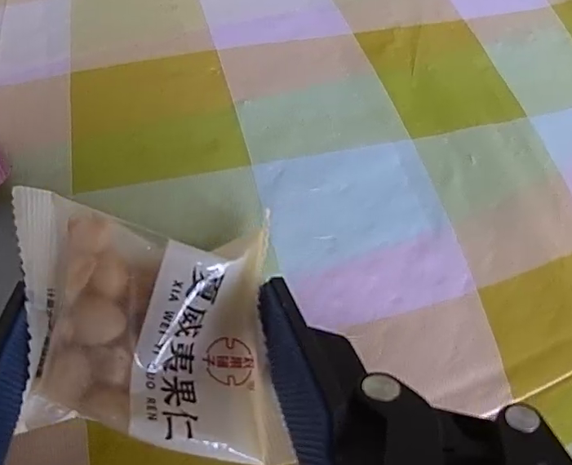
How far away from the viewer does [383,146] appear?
166 mm

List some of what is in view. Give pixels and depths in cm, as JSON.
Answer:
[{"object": "nut packet", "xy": [147, 327], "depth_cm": 11.0}]

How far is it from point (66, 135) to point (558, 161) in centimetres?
18.0

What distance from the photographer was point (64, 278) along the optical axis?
0.108 m

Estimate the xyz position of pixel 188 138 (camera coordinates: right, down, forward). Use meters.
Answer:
(-0.031, -0.031, 0.159)

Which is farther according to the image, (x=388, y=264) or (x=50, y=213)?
(x=388, y=264)

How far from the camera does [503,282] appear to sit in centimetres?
14.6

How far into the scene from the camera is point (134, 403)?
104mm

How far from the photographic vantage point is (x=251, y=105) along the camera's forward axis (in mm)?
168

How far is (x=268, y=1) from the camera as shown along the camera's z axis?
196 mm

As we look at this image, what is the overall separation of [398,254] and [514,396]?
56mm

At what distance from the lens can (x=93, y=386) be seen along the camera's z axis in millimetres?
103

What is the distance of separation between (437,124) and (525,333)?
78 mm

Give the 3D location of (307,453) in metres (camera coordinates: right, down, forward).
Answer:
(0.006, 0.040, 0.087)

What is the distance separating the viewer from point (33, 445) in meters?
0.107

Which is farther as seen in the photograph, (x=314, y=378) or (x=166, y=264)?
(x=166, y=264)

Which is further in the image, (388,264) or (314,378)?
(388,264)
